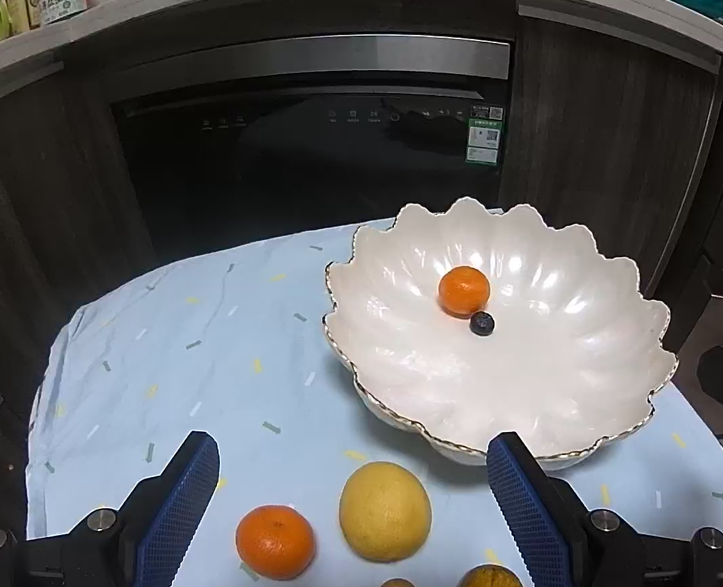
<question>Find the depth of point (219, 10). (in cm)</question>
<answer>43.1 centimeters</answer>
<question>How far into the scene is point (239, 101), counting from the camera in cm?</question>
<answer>52.1 centimeters</answer>
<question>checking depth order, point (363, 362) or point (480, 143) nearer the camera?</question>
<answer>point (363, 362)</answer>
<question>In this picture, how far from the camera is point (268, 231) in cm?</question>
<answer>66.7 centimeters</answer>
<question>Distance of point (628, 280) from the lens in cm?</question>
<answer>32.2 centimeters</answer>
